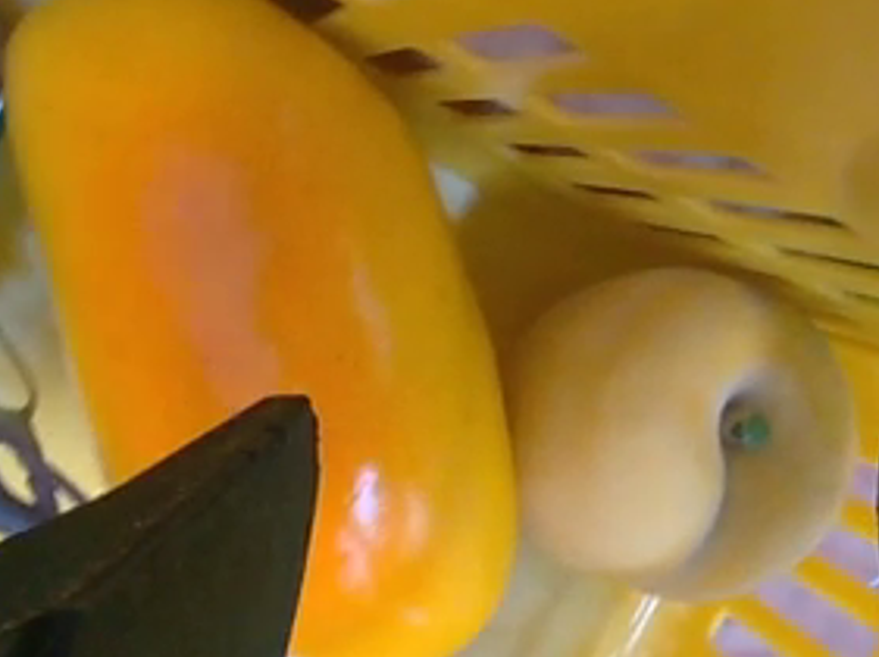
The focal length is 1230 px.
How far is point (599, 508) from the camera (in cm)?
20.6
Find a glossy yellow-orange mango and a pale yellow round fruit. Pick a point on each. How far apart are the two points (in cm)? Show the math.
Glossy yellow-orange mango: at (236, 204), depth ≈ 17.5 cm
Pale yellow round fruit: at (680, 405), depth ≈ 20.5 cm
Gap in the image plane ≈ 7.3 cm
Depth gap = 20.5 - 17.5 = 3.0 cm
Distance = √(gap in the image plane² + depth gap²) = √(7.3² + 3.0²) = 7.9 cm
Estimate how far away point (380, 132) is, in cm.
18.9
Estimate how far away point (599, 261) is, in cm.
24.3
